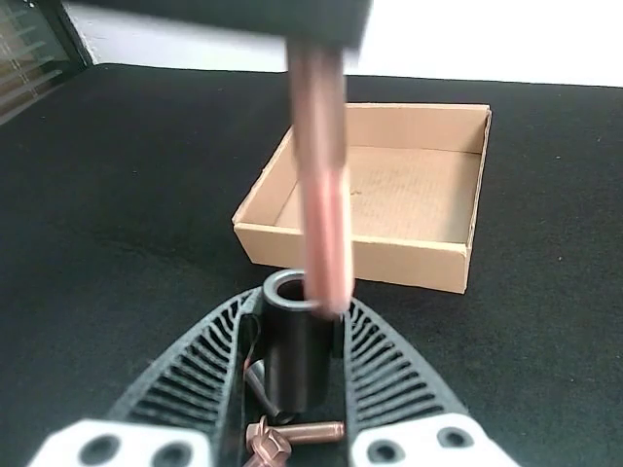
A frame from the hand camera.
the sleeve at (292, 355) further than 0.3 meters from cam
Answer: No
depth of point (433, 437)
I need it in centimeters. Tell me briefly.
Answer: From where the picture was taken, point (433, 437) is about 7.4 centimeters away.
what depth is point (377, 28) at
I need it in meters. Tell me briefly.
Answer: Measured from the camera, point (377, 28) is 0.458 meters away.
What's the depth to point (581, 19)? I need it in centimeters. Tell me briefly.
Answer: Point (581, 19) is at a depth of 37.9 centimeters.
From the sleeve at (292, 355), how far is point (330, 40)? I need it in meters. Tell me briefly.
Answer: A straight line from the sleeve at (292, 355) to point (330, 40) would be 0.081 meters long.
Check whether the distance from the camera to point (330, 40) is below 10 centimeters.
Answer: Yes
